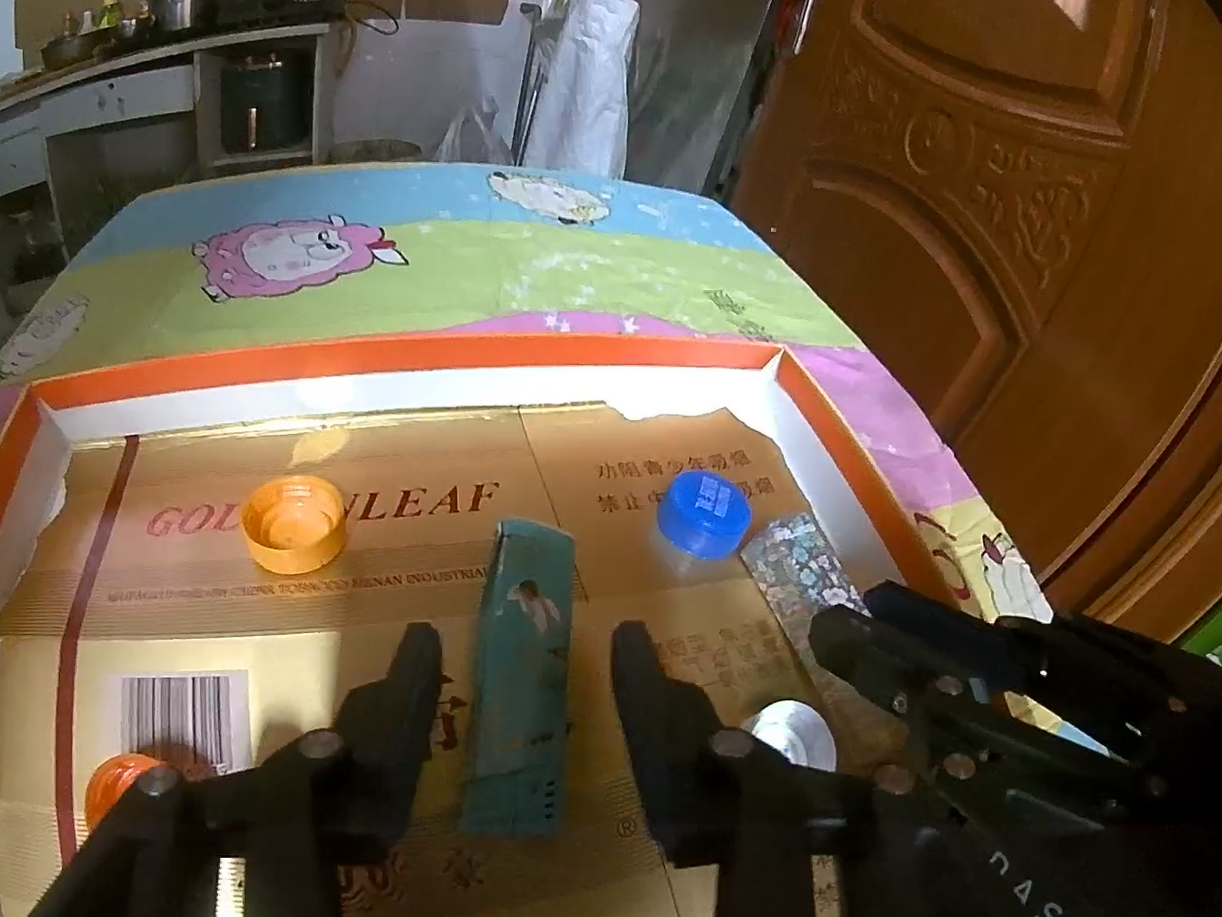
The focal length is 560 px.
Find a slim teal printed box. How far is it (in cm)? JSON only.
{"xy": [521, 677], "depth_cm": 12.2}
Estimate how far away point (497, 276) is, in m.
0.276
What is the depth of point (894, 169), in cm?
50.7
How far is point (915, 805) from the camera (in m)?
0.058
